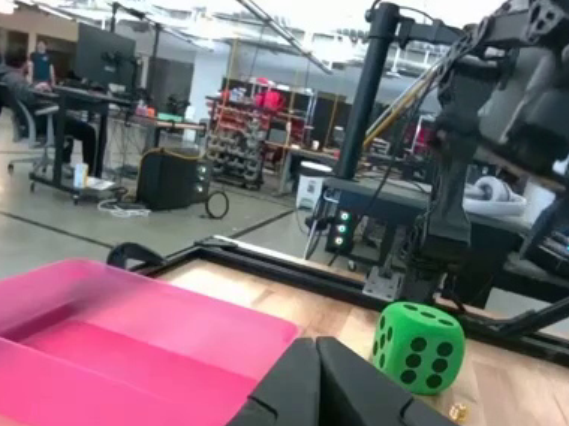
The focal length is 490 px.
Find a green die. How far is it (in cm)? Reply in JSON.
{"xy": [420, 334], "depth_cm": 49.7}
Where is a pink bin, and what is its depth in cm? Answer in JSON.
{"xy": [123, 362], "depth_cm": 46.0}
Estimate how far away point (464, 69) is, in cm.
70.2
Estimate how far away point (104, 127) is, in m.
4.374
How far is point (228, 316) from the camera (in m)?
0.491
